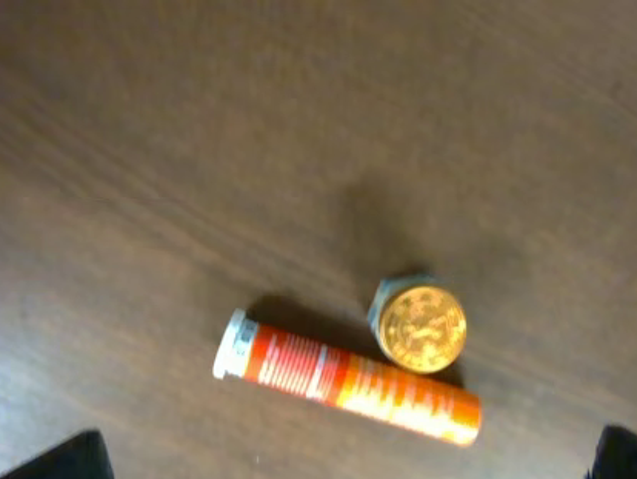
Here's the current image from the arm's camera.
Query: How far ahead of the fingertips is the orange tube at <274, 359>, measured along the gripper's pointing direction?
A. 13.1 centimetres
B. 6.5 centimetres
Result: A.
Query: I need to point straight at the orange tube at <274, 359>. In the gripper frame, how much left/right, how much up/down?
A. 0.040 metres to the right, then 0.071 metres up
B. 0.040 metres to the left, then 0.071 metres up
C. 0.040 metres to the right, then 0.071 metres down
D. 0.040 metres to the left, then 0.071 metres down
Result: D.
